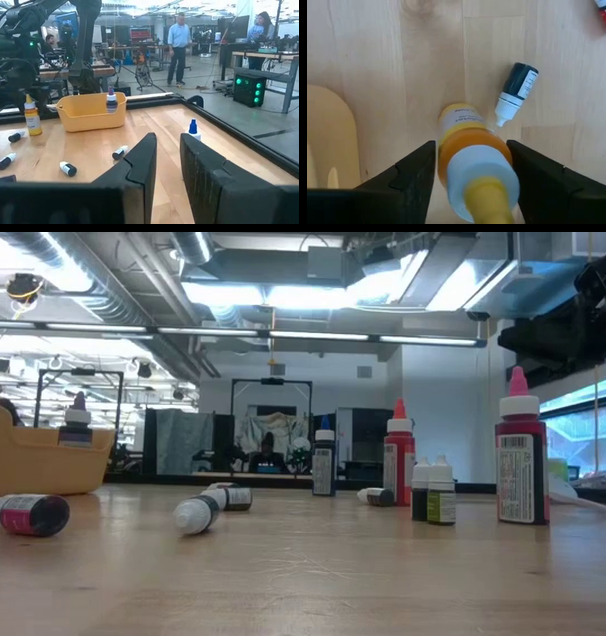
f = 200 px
Q: Along the viewing direction, how far away is the yellow dropper bottle near (473,158) in cm?
A: Seen from the camera, the yellow dropper bottle near (473,158) lies at a depth of 7.5 centimeters.
Q: Along the viewing direction, how far away is the spot at (412,142) in cm?
A: Seen from the camera, the spot at (412,142) lies at a depth of 16.0 centimeters.
Q: Along the viewing direction, how far away is the spot at (589,22) in cm?
A: Seen from the camera, the spot at (589,22) lies at a depth of 16.0 centimeters.
Q: Along the viewing direction, how far away is the spot at (472,185) in cm?
A: Seen from the camera, the spot at (472,185) lies at a depth of 7.0 centimeters.
Q: Along the viewing direction, how far away is the spot at (601,37) in cm?
A: Seen from the camera, the spot at (601,37) lies at a depth of 16.3 centimeters.
Q: Along the viewing direction, how far away is the spot at (388,45) in cm?
A: Seen from the camera, the spot at (388,45) lies at a depth of 14.4 centimeters.
Q: Compute the depth of the spot at (464,35) in camera coordinates. Give it in cm.
A: From where the picture was taken, the spot at (464,35) is about 15.0 centimeters away.
